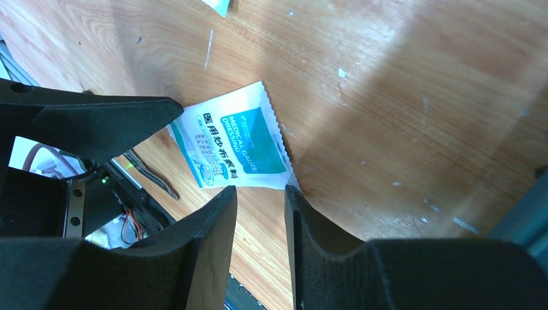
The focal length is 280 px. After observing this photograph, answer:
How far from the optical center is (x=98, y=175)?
33.1 cm

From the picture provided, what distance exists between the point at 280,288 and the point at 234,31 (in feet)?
0.622

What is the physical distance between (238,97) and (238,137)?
2.4 cm

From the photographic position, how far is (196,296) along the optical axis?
0.072 meters

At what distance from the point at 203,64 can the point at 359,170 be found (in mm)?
94

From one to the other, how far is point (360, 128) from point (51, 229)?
185 mm

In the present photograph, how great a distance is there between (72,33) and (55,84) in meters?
0.139

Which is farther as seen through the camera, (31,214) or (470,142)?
(31,214)

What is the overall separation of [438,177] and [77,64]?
0.303 meters

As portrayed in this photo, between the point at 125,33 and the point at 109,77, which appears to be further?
the point at 109,77

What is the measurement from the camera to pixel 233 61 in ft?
0.428

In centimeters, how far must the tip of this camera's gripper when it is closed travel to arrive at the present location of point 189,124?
6.7

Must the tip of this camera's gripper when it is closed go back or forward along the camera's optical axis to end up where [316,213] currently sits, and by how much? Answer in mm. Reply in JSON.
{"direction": "back", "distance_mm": 49}

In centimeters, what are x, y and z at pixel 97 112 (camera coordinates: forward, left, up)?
(15.5, 9.8, 2.3)

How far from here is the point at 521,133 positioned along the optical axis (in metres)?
0.076

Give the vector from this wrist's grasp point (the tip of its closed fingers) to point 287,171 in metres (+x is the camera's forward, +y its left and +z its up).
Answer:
(-0.005, -0.014, 0.010)

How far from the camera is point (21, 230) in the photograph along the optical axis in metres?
0.149

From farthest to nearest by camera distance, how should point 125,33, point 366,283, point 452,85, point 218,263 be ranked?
point 125,33 → point 218,263 → point 452,85 → point 366,283

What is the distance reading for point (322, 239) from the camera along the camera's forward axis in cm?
7.5

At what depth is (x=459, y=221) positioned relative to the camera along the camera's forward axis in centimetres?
9.9

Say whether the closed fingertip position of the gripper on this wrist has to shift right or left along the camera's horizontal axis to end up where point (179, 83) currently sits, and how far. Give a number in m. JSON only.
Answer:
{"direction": "left", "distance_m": 0.049}

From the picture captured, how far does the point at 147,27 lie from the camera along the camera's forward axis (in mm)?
159

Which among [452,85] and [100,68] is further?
[100,68]

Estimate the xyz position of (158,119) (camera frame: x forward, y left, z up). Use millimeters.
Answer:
(173, 70, 21)

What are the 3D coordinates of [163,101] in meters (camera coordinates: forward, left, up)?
(0.163, 0.064, 0.031)

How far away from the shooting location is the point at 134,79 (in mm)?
199

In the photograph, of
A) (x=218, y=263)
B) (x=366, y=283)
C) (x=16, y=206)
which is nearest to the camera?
(x=366, y=283)
